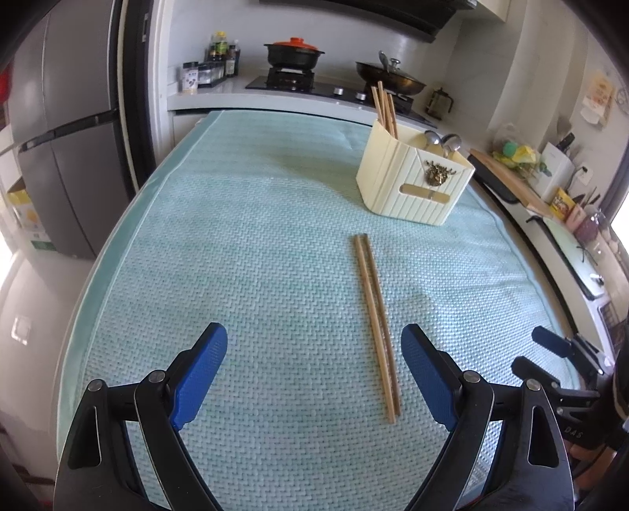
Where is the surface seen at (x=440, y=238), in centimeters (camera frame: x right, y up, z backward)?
(21.9, 3.8, -37.4)

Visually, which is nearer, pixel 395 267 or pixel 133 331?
pixel 133 331

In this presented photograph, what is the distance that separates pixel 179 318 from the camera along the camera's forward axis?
0.205 m

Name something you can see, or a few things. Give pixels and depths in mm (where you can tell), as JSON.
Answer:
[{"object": "orange lid", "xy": [297, 43]}, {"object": "grey fridge", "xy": [59, 130]}, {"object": "cream utensil holder", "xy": [413, 182], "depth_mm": 323}, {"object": "wok", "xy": [388, 77], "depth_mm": 712}, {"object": "light green woven mat", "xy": [256, 256], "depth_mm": 276}]

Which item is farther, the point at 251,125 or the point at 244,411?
the point at 251,125

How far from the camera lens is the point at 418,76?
38.37 inches

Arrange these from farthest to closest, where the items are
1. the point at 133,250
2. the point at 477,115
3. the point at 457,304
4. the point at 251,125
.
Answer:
the point at 477,115 → the point at 251,125 → the point at 457,304 → the point at 133,250

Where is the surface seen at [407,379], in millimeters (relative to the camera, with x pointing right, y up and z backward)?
(92, -116, -204)

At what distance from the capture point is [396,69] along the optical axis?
0.742 m

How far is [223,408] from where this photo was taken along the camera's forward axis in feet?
0.528

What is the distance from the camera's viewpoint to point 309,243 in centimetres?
30.4

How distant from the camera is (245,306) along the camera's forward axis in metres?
0.231

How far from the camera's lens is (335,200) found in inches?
14.86

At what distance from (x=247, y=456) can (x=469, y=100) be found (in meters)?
1.434

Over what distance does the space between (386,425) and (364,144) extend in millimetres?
631

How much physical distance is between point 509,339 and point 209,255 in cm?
42.4

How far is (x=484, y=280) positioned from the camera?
32.7 centimetres

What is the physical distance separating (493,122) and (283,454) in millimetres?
1271
